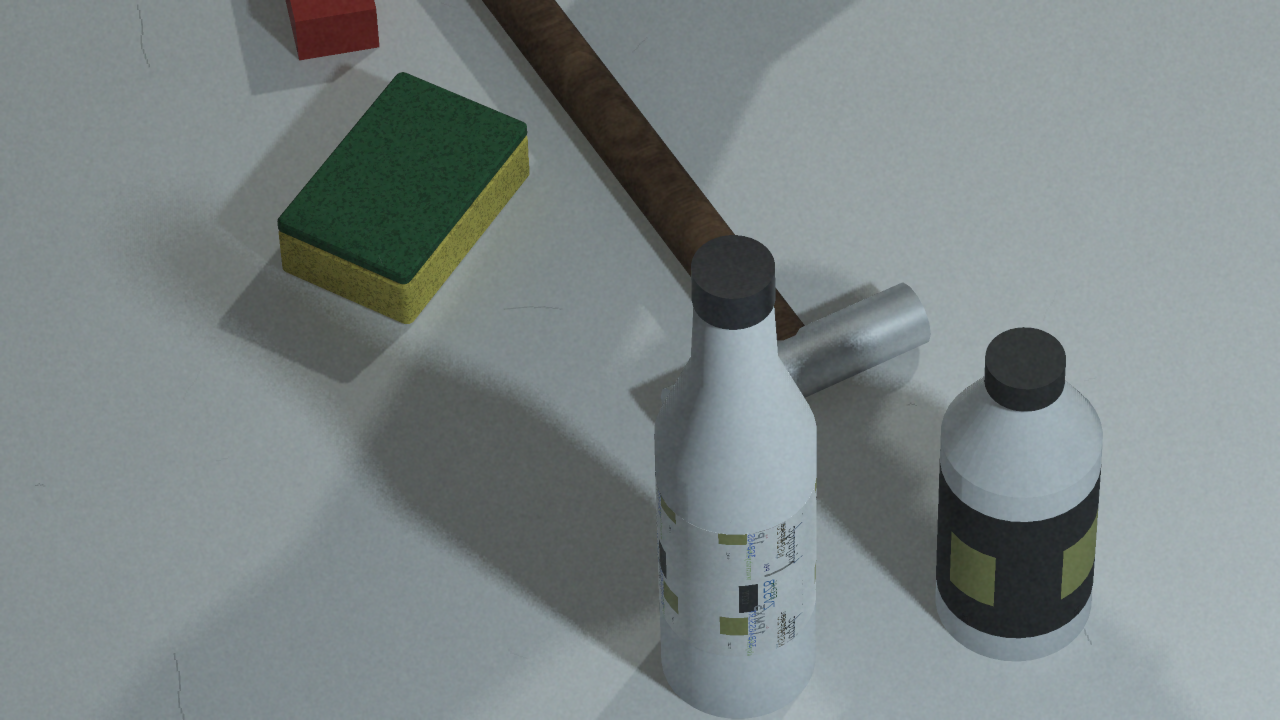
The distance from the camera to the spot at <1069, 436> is 6.6 ft.
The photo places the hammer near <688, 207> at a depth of 7.2 ft.
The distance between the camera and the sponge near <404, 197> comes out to 7.2 ft.
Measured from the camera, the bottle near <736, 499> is 6.5 ft away.
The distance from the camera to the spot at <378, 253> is 7.2 ft.
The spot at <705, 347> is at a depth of 6.3 ft.
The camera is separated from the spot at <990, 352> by 6.6 ft.
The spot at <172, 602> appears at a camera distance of 6.9 ft.
